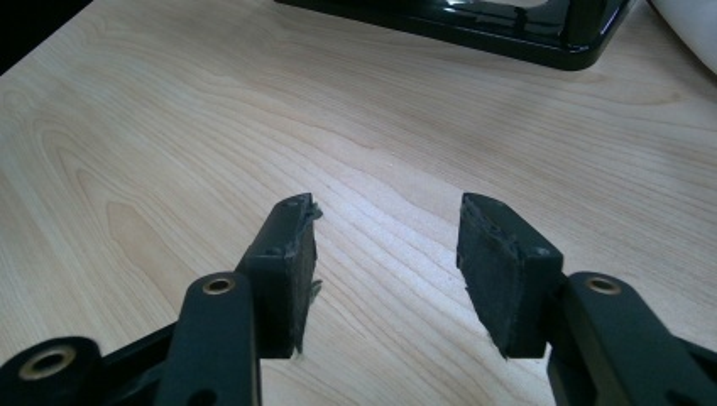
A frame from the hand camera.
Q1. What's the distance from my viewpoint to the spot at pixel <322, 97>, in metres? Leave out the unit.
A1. 0.249

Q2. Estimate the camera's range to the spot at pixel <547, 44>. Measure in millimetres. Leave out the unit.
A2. 200

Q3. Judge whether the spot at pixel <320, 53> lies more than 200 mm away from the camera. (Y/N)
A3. Y.

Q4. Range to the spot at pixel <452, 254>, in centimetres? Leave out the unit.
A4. 17.1

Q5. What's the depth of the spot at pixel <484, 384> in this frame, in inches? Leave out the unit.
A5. 5.6

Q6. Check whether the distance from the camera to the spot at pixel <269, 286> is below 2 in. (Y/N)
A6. N.

